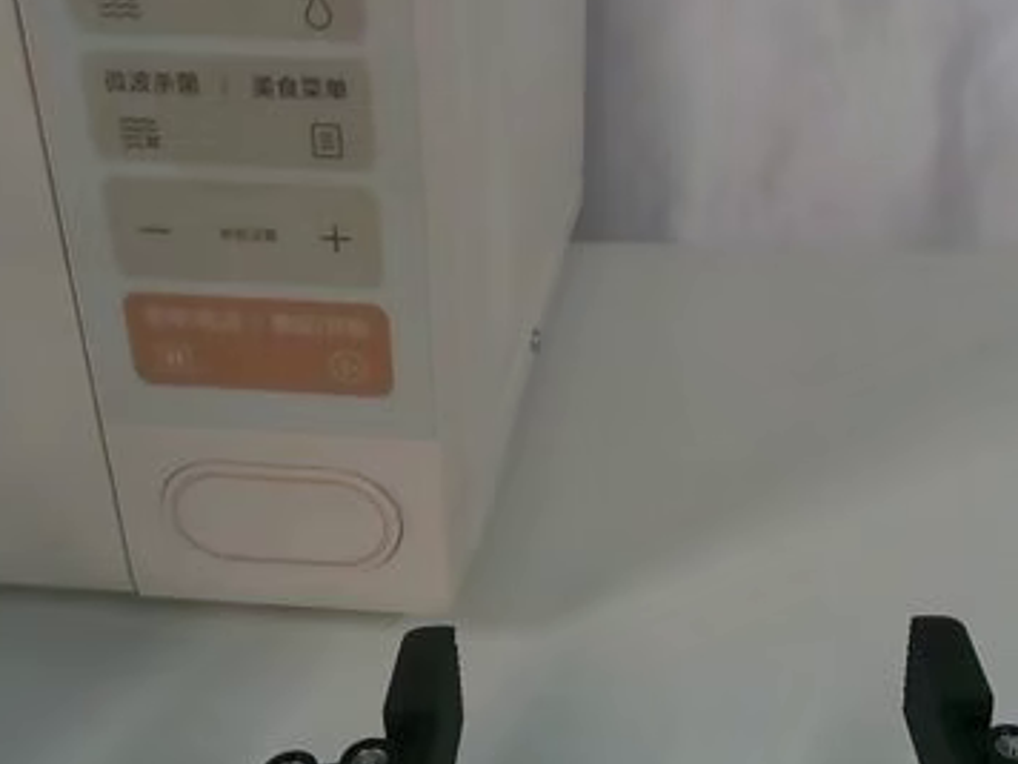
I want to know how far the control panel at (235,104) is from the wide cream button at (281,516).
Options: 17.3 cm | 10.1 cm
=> 10.1 cm
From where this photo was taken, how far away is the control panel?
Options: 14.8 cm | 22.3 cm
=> 22.3 cm
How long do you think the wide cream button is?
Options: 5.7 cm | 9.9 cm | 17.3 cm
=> 5.7 cm
